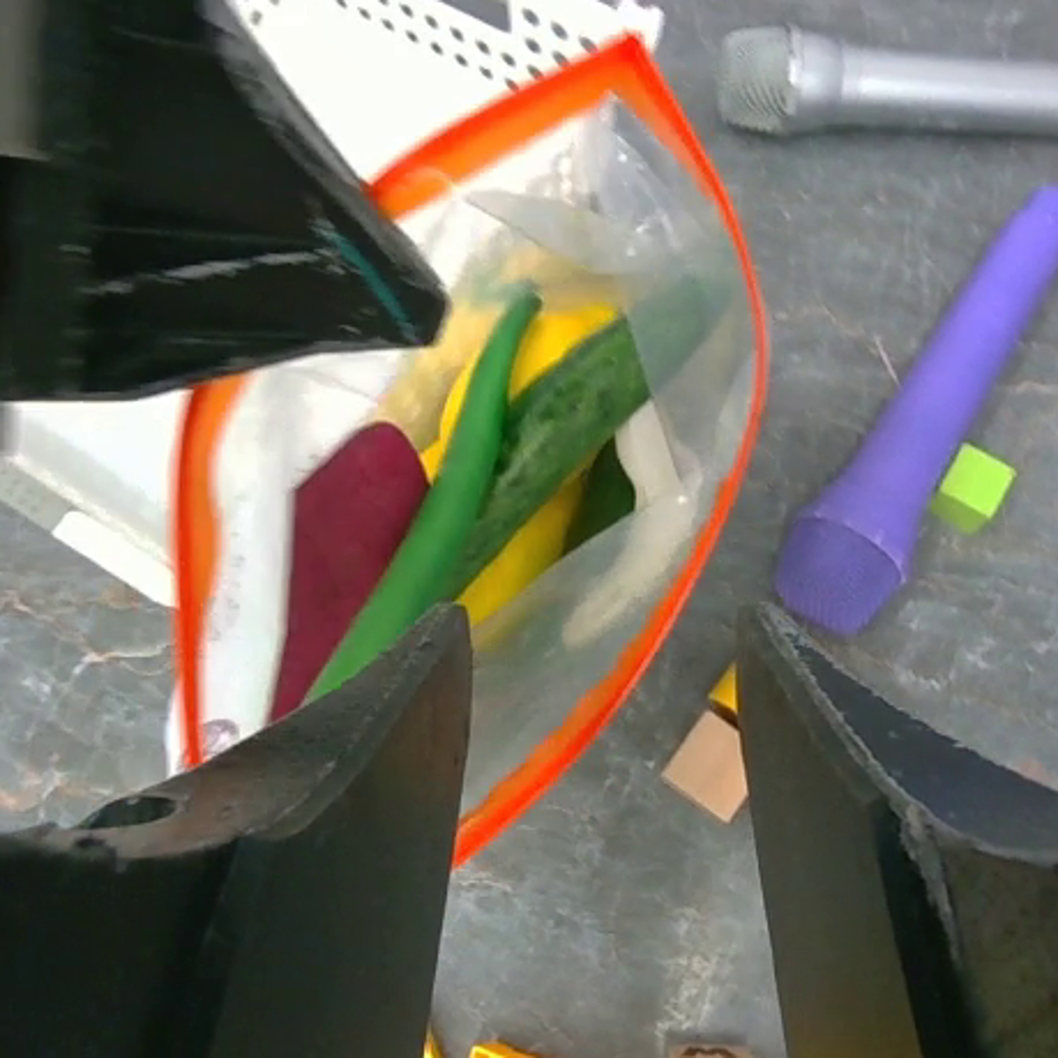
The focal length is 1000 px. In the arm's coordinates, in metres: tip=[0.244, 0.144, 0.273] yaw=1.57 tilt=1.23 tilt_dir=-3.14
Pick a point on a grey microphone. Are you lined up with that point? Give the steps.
Grey microphone: pixel (803, 84)
Where the gripper would land if lowered vertically: (619, 774)
Error right in the picture ≈ 0.086 m
Error up in the picture ≈ 0.300 m
Picture right, in the arm's axes = (cos(yaw), sin(yaw)) = (cos(1.57), sin(1.57)) = (0.001, 1.000)
Picture up, in the arm's axes = (-sin(yaw), cos(yaw)) = (-1.000, 0.001)
Move = error right × picture right + error up × picture up = 0.086 × (0.001, 1.000) + 0.300 × (-1.000, 0.001) = (-0.300, 0.086) m
Target = tip + move = (0.244, 0.144) + (-0.300, 0.086) = (-0.056, 0.230) m
Distance to move = √((-0.300)² + 0.086²) = 0.312 m
Lined up (within 0.02 m)? 0.312 ≥ 0.02, so no
